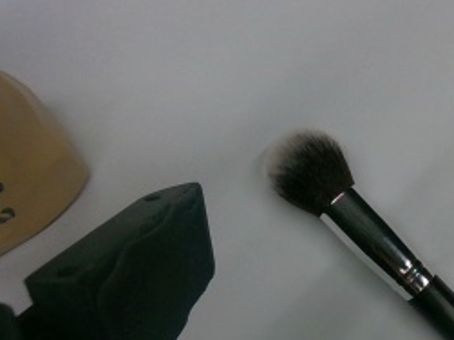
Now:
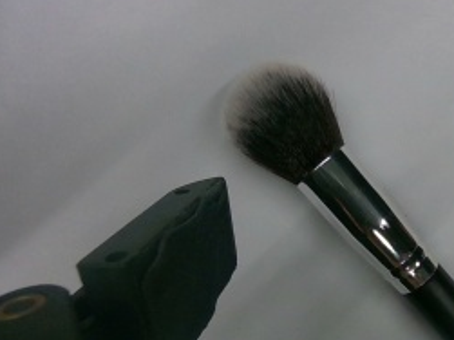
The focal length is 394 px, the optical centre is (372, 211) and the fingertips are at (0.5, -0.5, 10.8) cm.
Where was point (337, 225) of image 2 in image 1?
[352, 246]
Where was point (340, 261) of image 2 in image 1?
[351, 275]
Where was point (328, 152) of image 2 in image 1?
[342, 190]
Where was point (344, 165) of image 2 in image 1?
[355, 198]
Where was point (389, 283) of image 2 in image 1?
[395, 291]
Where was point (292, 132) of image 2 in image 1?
[315, 175]
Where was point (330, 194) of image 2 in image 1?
[345, 221]
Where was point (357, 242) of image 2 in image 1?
[368, 258]
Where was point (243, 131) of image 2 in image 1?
[280, 176]
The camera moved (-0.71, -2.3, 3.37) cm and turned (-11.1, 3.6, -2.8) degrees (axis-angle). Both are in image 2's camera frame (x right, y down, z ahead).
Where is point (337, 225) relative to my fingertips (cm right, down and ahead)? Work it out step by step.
Same point in image 1: (352, 246)
Lens distortion: small
Corrected for the turn = (352, 246) rotated by (11.1, -3.6, 2.8) degrees = (327, 168)
Shift in y = 168 - 225 = -57 px
Pixels from centre = 168 - 211 = -43 px
Depth = (focal length * move down - pixels from centre * move ahead) / shift = (394 * (-2.3) - (-43) * 3.37) / (-57) = (-906.2 - (-144.91)) / (-57) = -761.29 / (-57) = 13.4 cm
Right of the camera = (x - centre x) * depth / focal length = (337 - 372) * 13.4 / 394 = -1.2 cm
Down from the camera = (y - centre y) * depth / focal length = (225 - 211) * 13.4 / 394 = 0.5 cm
From the fingertips = (right, down, depth) - fingertips = (-1.2, 0.5, 13.4) - (0.5, -0.5, 10.8) = (-1.7, 1.0, 2.6) cm
Between the fingers? no
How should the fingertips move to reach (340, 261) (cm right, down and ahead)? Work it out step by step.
Same point in image 1: (351, 275)
Lens distortion: small
Corrected for the turn = (351, 275) rotated by (11.1, -3.6, 2.8) degrees = (325, 197)
Shift in y = 197 - 261 = -64 px
Pixels from centre = 197 - 211 = -14 px
Depth = (focal length * move down - pixels from centre * move ahead) / shift = (394 * (-2.3) - (-14) * 3.37) / (-64) = (-906.2 - (-47.18)) / (-64) = -859.02 / (-64) = 13.4 cm
Right of the camera = (x - centre x) * depth / focal length = (340 - 372) * 13.4 / 394 = -1.1 cm
Down from the camera = (y - centre y) * depth / focal length = (261 - 211) * 13.4 / 394 = 1.7 cm
From the fingertips = (right, down, depth) - fingertips = (-1.1, 1.7, 13.4) - (0.5, -0.5, 10.8) = (-1.6, 2.2, 2.6) cm
Between the fingers? no
